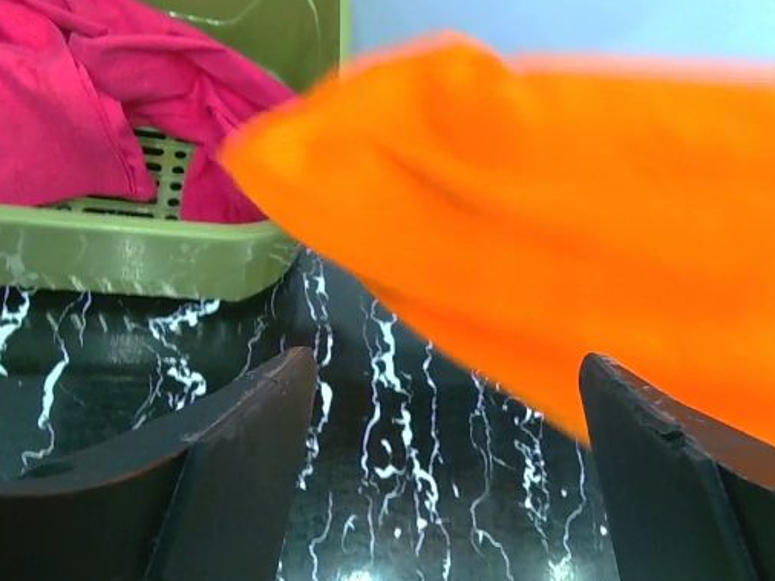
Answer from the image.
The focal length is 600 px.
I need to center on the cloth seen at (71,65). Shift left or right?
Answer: Left, as far as I can tell.
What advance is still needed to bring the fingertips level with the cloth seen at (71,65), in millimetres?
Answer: Approximately 306 mm.
